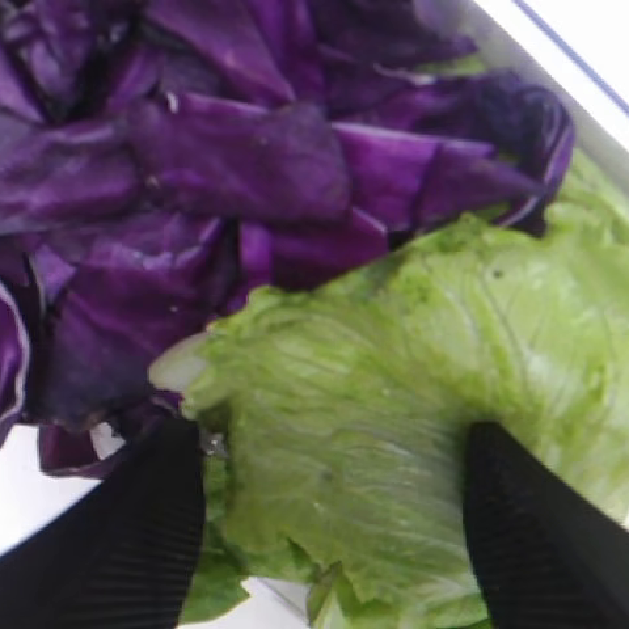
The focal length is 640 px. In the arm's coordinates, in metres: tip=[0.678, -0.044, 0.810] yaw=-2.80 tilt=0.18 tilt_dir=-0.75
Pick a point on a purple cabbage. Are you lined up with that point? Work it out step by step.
Purple cabbage: pixel (131, 163)
Where the gripper would land: (332, 425)
Offset right in the image ≈ -0.035 m
Offset up in the image ≈ 0.050 m
Image right, in the arm's axes = (cos(yaw), sin(yaw)) = (cos(-2.80), sin(-2.80)) = (-0.942, -0.335)
Image up, in the arm's axes = (-sin(yaw), cos(yaw)) = (0.335, -0.942)
Move = offset right × image right + offset up × image up = -0.035 × (-0.942, -0.335) + 0.050 × (0.335, -0.942) = (0.050, -0.035) m
Target = tip + move = (0.678, -0.044) + (0.050, -0.035) = (0.728, -0.079) m
Distance to move = √(0.050² + (-0.035)²) = 0.061 m
Lined up (within 0.02 m)? 0.061 ≥ 0.02, so no
